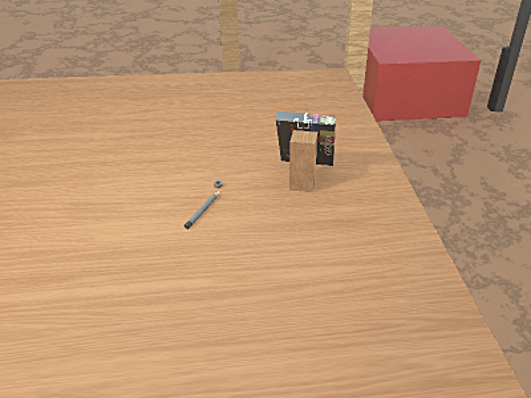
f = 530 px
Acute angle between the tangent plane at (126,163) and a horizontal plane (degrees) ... 0
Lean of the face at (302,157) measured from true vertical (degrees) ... 0
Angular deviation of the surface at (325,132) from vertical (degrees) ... 28
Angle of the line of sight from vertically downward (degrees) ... 54
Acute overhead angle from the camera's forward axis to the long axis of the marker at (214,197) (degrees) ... 25
